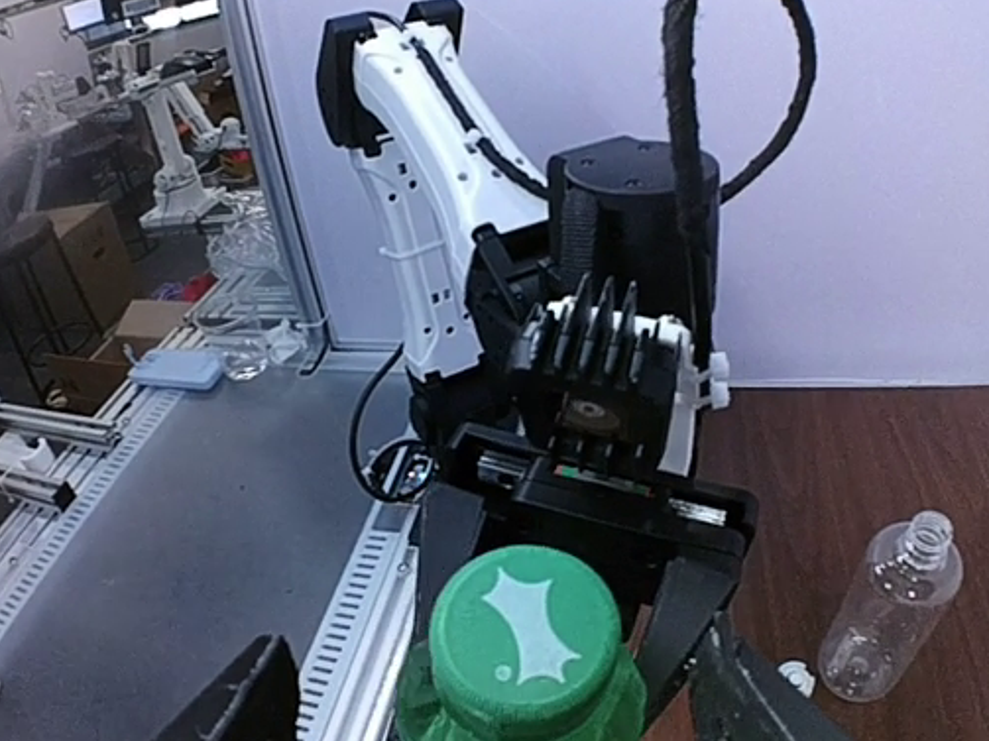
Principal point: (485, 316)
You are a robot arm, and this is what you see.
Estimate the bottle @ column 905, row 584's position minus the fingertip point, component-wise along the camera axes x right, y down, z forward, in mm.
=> 249, 105, 229
